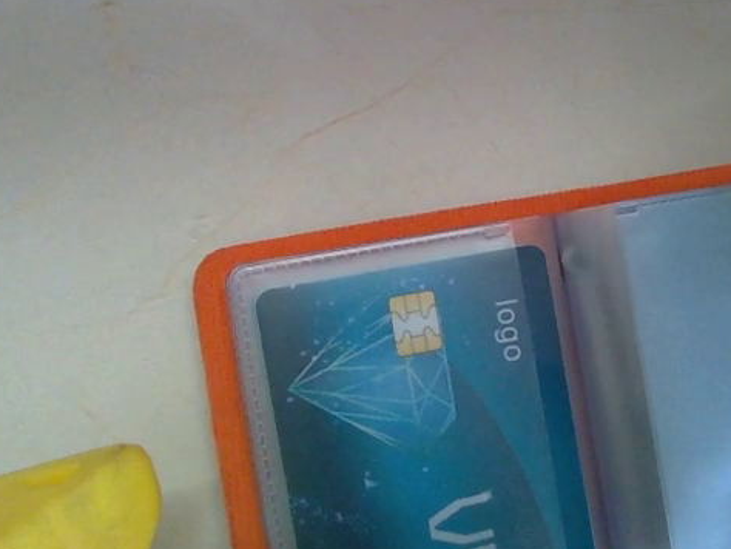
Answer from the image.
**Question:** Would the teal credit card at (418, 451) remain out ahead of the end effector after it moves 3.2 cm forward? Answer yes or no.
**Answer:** no

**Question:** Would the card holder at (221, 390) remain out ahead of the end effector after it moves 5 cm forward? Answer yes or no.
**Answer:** no

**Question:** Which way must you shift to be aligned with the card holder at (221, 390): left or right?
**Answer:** Easy: left.

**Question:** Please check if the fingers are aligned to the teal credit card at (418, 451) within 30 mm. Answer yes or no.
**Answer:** yes

